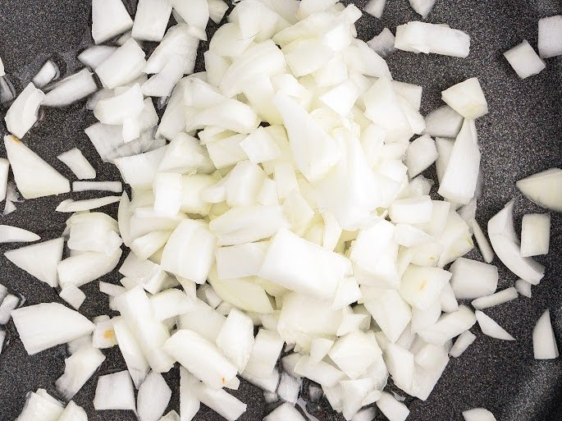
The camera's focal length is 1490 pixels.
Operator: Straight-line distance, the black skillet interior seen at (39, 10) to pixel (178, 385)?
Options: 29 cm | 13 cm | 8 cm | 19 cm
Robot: 13 cm
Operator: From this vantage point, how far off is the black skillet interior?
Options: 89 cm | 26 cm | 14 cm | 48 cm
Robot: 48 cm
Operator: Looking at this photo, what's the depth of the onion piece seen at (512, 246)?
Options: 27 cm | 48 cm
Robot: 48 cm
